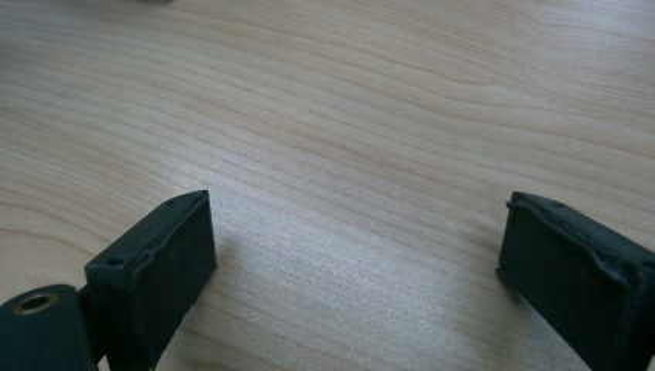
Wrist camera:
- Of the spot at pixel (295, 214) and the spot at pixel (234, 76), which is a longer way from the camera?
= spot at pixel (234, 76)
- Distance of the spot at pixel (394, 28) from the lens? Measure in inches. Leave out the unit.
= 5.8
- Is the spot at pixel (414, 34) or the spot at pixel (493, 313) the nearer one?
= spot at pixel (493, 313)
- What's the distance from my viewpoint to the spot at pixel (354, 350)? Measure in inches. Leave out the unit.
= 3.5
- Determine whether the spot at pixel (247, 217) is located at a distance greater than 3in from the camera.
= yes
